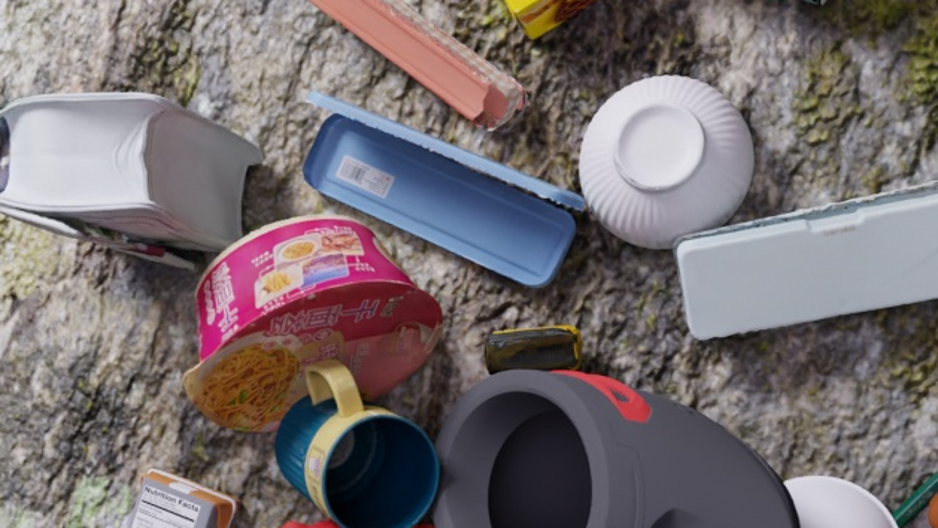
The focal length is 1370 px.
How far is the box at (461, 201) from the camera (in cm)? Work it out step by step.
Edges: (313, 144), (569, 248)
Actual size ≈ 19.5 cm
Size in the image = √((569 − 313)² + (248 − 144)²) = 276 px
Depth = focal length × actual size / size in the image = 1370 × 19.5 / 276 = 96.8 cm
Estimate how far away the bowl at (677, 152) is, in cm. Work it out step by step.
Edges: (578, 162), (755, 162)
Actual size ≈ 11.8 cm
Size in the image = 755 − 578 = 177 px
Depth = focal length × actual size / size in the image = 1370 × 11.8 / 177 = 91.3 cm
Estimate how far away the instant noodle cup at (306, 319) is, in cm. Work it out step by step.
Edges: (197, 323), (442, 323)
Actual size ≈ 16.9 cm
Size in the image = 442 − 197 = 245 px
Depth = focal length × actual size / size in the image = 1370 × 16.9 / 245 = 94.5 cm
